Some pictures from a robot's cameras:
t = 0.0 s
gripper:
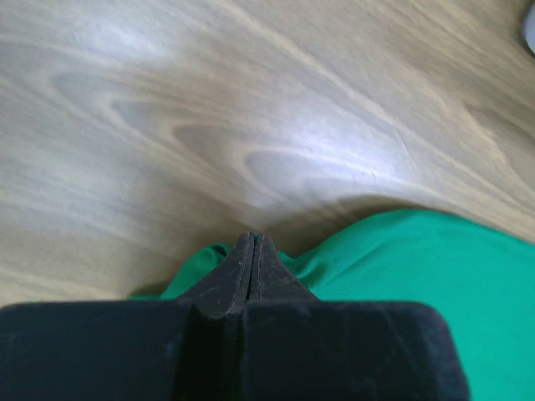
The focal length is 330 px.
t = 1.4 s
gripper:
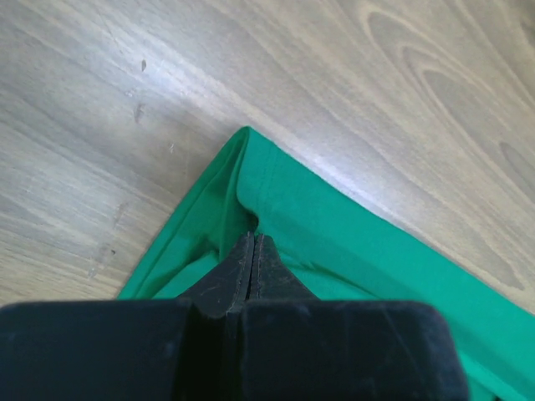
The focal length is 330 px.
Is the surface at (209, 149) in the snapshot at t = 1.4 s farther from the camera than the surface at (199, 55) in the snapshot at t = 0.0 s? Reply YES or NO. YES
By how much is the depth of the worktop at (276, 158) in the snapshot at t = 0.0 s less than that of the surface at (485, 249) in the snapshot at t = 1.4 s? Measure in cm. 12.0 centimetres
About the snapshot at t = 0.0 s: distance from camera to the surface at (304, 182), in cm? about 17.2 centimetres
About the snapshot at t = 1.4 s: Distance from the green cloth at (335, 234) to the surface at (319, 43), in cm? about 12.6 centimetres
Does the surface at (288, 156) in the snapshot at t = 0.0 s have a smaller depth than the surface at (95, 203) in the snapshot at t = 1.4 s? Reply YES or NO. YES
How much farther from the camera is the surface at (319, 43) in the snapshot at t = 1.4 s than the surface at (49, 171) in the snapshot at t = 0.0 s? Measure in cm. 6.2 centimetres
